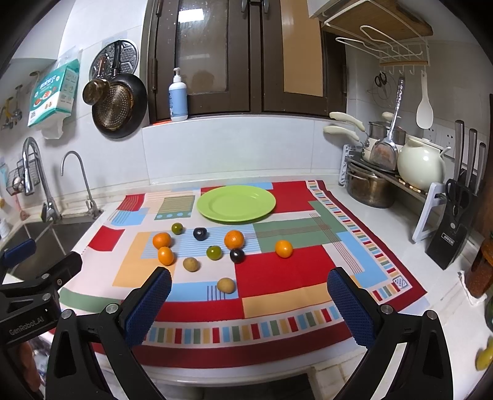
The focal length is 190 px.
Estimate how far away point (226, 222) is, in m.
0.460
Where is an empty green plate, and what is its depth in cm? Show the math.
Position in the image: (236, 202)
Opposite edges: (197, 203), (275, 203)
Apparent size = 275 - 197 = 78 px
Real size ≈ 21.6 cm
Depth = focal length · real size / apparent size = 190 · 21.6 / 78 = 52.6 cm
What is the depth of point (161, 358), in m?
0.170
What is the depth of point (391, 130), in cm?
40.8
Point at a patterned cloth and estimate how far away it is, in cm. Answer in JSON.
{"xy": [277, 277], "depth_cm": 30.7}
